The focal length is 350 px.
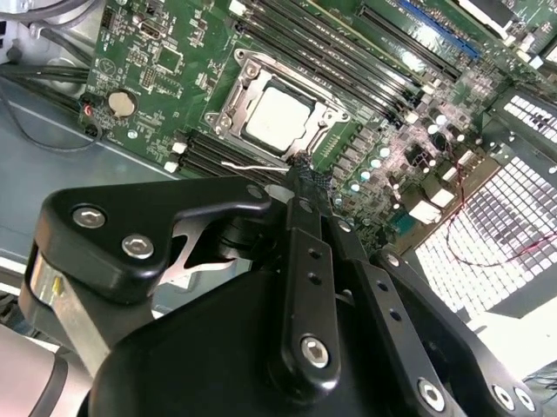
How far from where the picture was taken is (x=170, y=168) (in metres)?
0.289

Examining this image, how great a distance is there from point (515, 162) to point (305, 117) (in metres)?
0.159

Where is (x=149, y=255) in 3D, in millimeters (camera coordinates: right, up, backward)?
(-27, -10, -72)

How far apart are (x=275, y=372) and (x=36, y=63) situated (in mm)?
326

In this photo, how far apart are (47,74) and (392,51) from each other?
0.267m

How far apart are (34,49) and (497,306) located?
0.384 m

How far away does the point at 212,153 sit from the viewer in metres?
0.298

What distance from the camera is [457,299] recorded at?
24.9 cm

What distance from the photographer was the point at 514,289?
211 mm

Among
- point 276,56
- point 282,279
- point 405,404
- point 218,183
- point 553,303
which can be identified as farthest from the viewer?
point 276,56

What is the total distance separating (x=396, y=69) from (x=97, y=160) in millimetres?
242

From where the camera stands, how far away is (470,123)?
27.9cm

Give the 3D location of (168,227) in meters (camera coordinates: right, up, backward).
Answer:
(-0.026, -0.005, -0.082)

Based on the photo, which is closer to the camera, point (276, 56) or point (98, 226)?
point (98, 226)

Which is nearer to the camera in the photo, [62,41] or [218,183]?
[218,183]

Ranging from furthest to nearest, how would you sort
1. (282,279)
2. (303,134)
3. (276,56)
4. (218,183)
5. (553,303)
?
(303,134), (276,56), (553,303), (218,183), (282,279)

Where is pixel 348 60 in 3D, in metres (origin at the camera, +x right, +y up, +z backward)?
(0.052, 0.107, -0.251)

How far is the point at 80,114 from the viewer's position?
28.3 centimetres

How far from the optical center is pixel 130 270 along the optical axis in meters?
0.067

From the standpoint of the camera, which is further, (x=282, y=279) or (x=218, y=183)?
(x=218, y=183)

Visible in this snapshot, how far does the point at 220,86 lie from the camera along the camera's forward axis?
0.267 metres

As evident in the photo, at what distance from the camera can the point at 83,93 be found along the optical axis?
0.893ft

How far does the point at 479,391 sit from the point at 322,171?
0.244 metres
